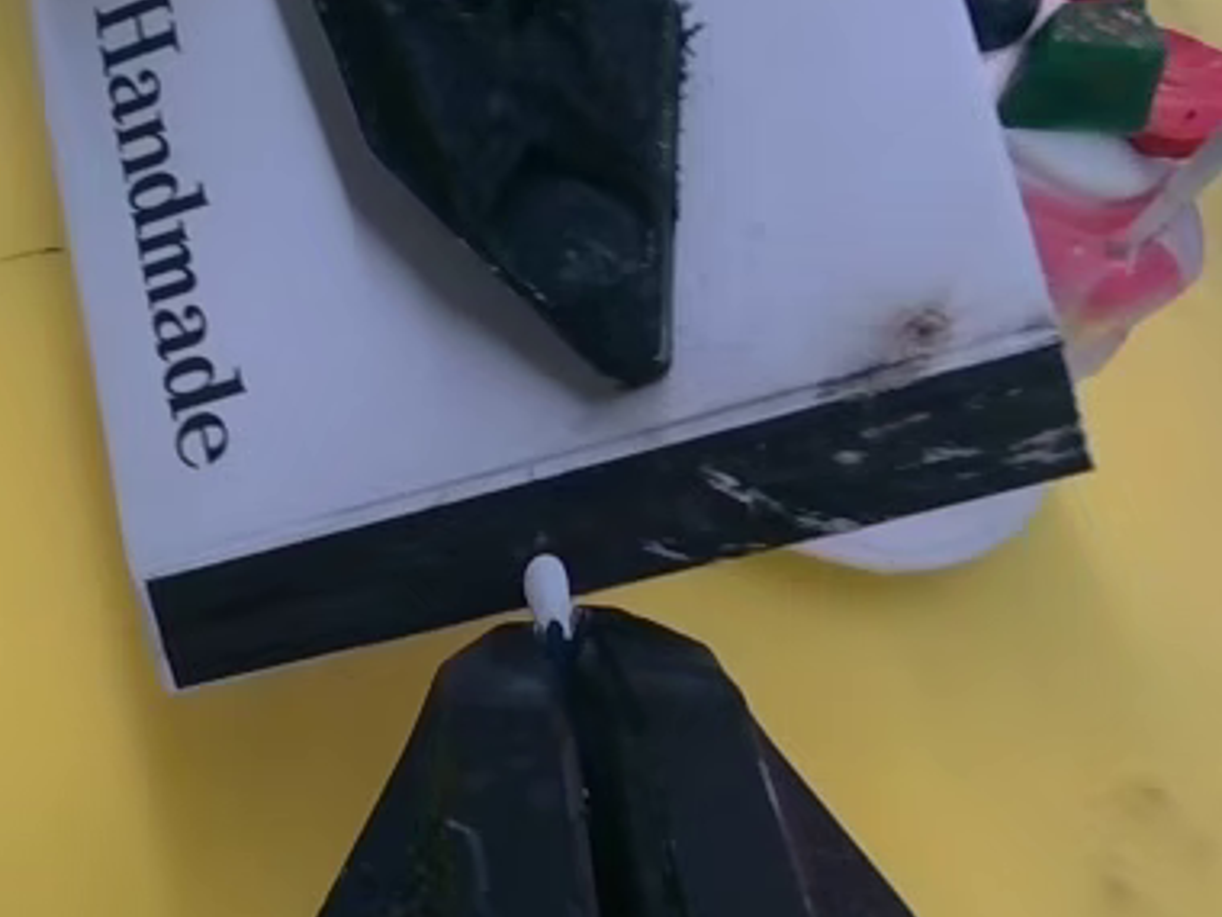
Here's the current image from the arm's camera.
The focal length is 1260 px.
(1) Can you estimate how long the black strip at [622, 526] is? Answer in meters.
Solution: 0.082 meters
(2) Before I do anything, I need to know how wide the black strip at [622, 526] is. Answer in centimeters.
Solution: 1.1 centimeters
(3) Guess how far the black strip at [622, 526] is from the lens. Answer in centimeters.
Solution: 10.9 centimeters
